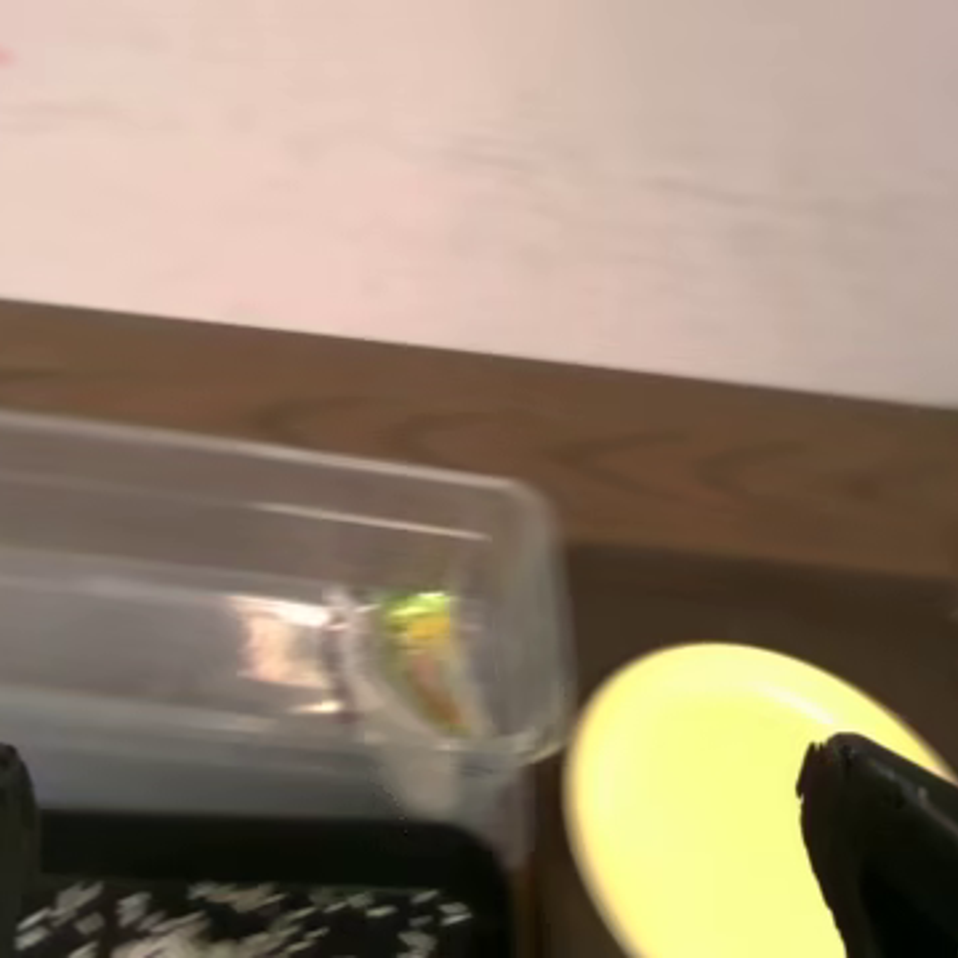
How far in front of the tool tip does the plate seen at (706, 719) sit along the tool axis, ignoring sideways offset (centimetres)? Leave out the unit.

25.3

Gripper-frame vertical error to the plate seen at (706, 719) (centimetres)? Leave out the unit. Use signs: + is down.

21.5

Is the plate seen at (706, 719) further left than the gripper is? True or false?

false

